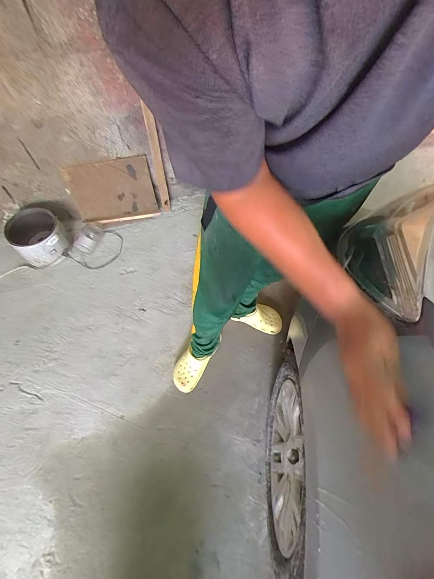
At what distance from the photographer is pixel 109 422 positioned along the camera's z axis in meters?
1.076

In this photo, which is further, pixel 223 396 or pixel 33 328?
pixel 33 328

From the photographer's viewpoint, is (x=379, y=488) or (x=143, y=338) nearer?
(x=379, y=488)

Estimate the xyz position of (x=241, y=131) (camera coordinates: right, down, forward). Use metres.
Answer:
(0.025, -0.158, 0.277)

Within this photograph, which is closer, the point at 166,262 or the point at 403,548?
the point at 403,548

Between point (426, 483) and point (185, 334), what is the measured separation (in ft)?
3.459

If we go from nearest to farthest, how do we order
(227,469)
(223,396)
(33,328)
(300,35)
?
1. (300,35)
2. (227,469)
3. (223,396)
4. (33,328)

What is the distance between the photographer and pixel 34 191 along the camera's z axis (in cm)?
143.8

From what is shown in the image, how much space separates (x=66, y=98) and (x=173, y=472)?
150.9cm

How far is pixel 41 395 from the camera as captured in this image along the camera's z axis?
1150 millimetres

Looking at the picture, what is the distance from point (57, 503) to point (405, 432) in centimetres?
117.1

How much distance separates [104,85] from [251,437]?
1.498 m

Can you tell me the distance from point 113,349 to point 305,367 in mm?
930

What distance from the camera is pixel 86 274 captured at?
1.419 m

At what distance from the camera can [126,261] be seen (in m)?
1.470

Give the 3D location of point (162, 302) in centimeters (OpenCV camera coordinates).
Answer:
(-26.6, 6.4, 134.9)

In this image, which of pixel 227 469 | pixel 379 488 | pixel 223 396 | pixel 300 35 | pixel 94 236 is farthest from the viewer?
pixel 94 236

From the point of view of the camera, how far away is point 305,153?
1.052ft

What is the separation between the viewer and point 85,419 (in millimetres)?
1077

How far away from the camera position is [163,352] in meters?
1.219

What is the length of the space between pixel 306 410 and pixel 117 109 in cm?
134.6

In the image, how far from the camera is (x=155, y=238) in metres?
1.548

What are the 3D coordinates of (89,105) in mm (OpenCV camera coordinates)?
(-534, -767, 1152)
